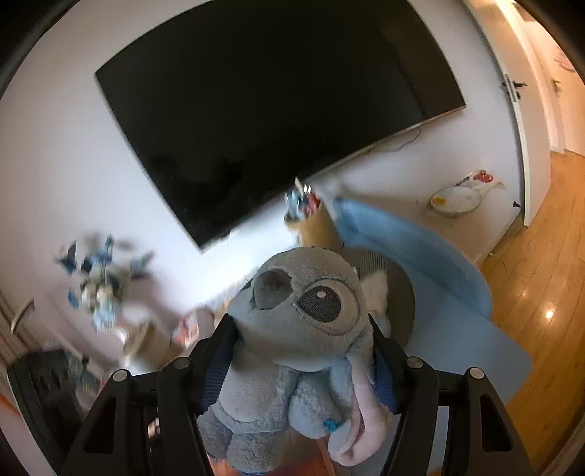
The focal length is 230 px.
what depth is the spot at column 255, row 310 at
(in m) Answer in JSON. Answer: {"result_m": 0.100}
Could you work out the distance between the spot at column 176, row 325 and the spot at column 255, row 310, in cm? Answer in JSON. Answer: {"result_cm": 65.0}
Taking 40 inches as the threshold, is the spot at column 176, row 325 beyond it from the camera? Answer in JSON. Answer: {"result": false}
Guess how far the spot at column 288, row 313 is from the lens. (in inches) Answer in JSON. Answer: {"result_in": 3.7}
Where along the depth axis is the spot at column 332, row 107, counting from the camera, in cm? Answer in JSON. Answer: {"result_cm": 41.3}
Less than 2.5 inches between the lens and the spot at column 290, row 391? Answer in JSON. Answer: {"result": false}
